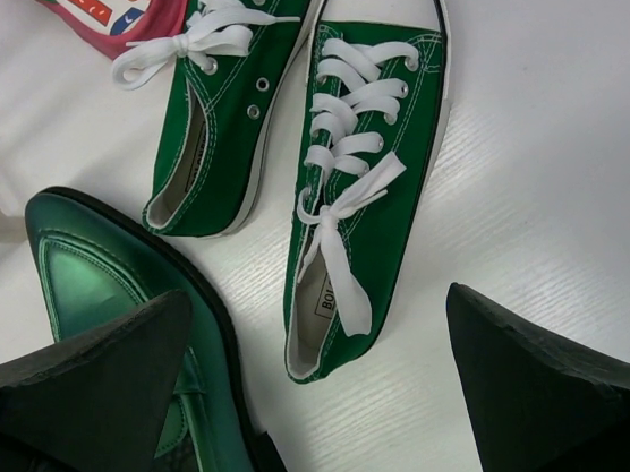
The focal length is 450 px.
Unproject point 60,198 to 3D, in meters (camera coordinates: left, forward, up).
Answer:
(0.172, 0.308, 0.025)

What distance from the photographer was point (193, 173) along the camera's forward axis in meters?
0.286

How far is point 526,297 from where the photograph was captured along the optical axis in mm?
280

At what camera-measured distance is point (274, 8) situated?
0.851 ft

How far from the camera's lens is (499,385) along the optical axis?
0.102 metres

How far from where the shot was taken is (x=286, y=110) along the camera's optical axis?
31.4 cm

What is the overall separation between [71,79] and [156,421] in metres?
0.319

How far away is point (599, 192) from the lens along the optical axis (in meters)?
0.270

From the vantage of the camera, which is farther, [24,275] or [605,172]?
[24,275]

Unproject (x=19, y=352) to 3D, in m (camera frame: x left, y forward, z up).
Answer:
(0.235, 0.361, -0.093)

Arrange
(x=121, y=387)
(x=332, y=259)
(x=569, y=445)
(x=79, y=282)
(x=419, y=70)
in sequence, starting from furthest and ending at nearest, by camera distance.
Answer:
(x=79, y=282)
(x=419, y=70)
(x=332, y=259)
(x=121, y=387)
(x=569, y=445)

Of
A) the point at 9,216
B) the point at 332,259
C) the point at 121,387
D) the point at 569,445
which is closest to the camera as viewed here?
the point at 569,445

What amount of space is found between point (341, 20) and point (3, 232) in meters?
0.289

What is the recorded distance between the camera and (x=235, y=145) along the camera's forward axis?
0.270m

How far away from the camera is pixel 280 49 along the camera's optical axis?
0.275 m

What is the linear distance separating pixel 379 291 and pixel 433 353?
0.068m

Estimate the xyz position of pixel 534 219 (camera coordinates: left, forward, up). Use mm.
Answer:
(-140, 279, 11)

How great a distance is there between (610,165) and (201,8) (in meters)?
0.262

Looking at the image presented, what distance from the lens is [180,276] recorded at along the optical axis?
12.39 inches

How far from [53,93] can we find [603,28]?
0.391 m

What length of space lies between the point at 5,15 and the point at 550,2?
0.404m

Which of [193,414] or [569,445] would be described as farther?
[193,414]
